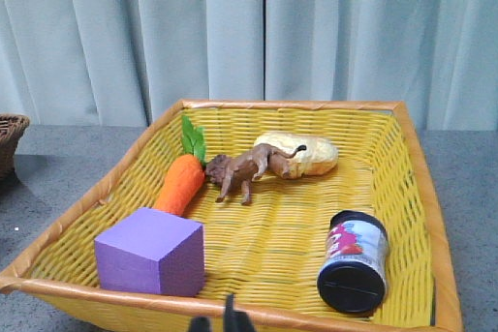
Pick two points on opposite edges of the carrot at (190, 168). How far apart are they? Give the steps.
Actual size ≈ 3.6 cm
Opposite edges: (172, 162), (204, 173)
Apparent size = √((204 - 172)² + (173 - 162)²) = 34 px
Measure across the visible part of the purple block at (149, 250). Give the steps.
Actual size ≈ 8.3 cm
Opposite edges: (95, 246), (204, 254)
Apparent size = √((204 - 95)² + (254 - 246)²) = 109 px
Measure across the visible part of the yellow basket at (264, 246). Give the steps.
Actual size ≈ 29.9 cm
Opposite edges: (51, 225), (444, 227)
Apparent size = √((444 - 51)² + (227 - 225)²) = 393 px
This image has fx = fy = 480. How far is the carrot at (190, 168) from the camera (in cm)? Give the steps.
Distance = focal length × actual size / apparent size = 480 × 3.6 / 34 = 50.8 cm
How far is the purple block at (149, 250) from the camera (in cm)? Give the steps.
Distance = focal length × actual size / apparent size = 480 × 8.3 / 109 = 36.6 cm
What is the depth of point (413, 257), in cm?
34.9
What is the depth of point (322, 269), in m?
0.352
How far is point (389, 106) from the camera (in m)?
0.561
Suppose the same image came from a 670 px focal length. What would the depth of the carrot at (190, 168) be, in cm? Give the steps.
Distance = focal length × actual size / apparent size = 670 × 3.6 / 34 = 70.9 cm
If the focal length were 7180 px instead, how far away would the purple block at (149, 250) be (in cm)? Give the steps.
Distance = focal length × actual size / apparent size = 7180 × 8.3 / 109 = 546.7 cm
